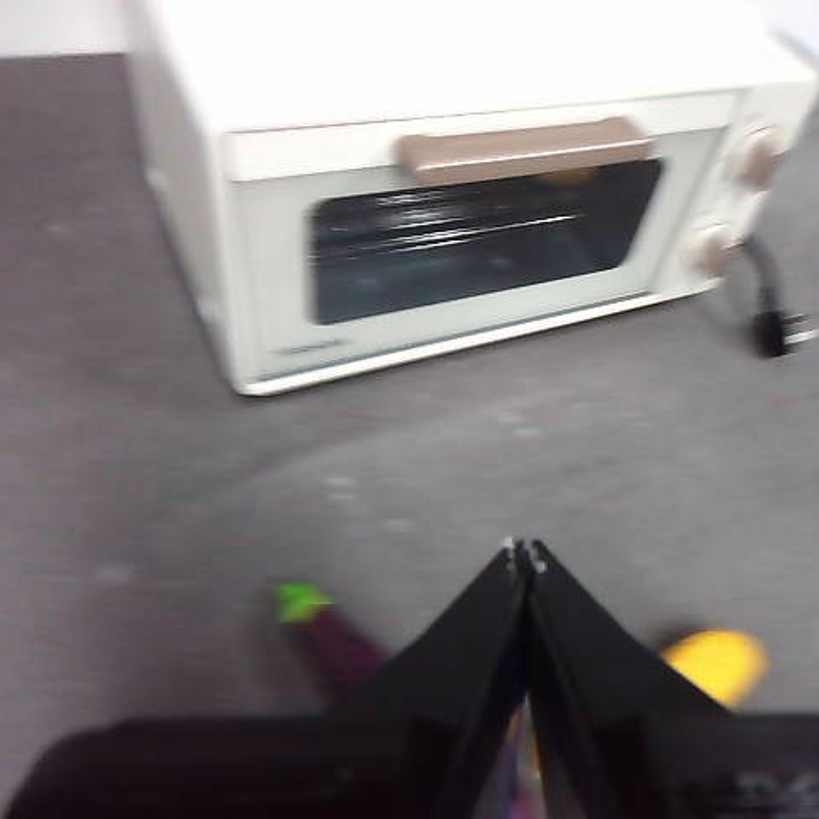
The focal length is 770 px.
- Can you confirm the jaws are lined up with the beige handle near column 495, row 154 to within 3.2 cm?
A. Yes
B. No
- B. No
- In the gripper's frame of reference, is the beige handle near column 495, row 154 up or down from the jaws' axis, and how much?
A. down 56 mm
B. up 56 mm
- B. up 56 mm
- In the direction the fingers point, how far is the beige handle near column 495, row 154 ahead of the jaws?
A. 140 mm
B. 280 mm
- B. 280 mm
